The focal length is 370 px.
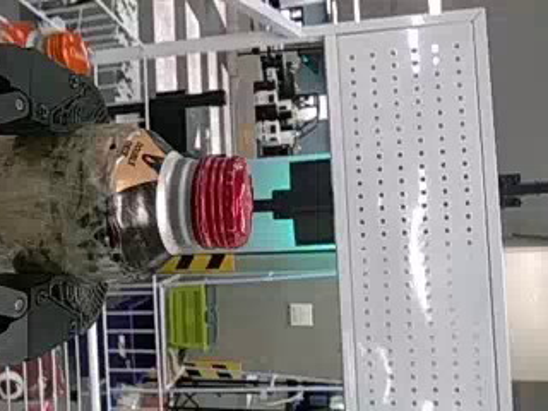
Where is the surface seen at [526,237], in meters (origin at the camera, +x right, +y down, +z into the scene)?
(1.491, 0.188, 2.334)

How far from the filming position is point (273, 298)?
6.899 ft

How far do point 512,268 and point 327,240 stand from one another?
1195mm

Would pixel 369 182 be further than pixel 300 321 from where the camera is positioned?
No

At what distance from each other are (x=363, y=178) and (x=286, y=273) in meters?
1.531

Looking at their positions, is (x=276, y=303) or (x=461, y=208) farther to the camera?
(x=276, y=303)

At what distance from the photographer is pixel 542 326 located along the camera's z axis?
2.015 m

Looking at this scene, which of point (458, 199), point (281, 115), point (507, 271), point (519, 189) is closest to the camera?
point (458, 199)

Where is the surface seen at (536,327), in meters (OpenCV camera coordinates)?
(1.337, 0.627, 2.016)

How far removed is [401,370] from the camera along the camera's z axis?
18.43 inches

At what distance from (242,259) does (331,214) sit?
0.889 metres

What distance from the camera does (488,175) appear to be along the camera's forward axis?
46.4cm

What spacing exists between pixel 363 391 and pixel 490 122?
14.19 inches

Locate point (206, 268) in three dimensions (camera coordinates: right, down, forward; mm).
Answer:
(-378, 346, 2031)

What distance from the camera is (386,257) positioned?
18.53 inches

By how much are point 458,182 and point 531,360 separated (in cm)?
206.6

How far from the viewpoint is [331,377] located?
6.714ft

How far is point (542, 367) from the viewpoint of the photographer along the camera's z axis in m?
2.011

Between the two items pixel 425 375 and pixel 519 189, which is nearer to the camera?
pixel 425 375

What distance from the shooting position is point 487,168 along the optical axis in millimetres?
464

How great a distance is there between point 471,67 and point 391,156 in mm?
141

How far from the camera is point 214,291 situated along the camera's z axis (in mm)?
1980

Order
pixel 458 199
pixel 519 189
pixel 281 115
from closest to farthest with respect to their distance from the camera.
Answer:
pixel 458 199 < pixel 519 189 < pixel 281 115
